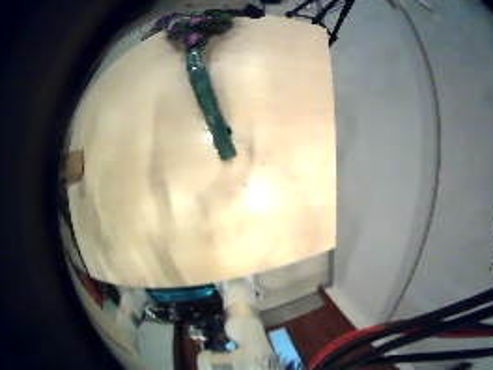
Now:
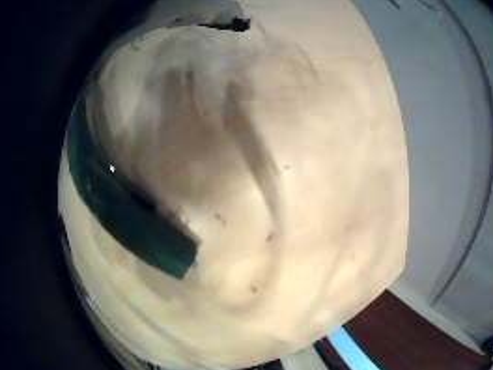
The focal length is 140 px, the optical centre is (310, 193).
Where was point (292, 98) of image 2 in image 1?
[286, 124]
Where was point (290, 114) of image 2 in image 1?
[283, 129]
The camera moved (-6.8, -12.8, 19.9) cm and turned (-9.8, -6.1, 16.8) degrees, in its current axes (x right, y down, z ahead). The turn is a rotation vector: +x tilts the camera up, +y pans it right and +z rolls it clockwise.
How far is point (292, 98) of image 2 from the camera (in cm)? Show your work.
Same point in image 1: (286, 124)
Lens distortion: too large to triangulate
Depth ≈ 9.5 cm
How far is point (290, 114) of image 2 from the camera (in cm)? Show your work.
Same point in image 1: (283, 129)
Lens distortion: too large to triangulate
Depth ≈ 9.8 cm
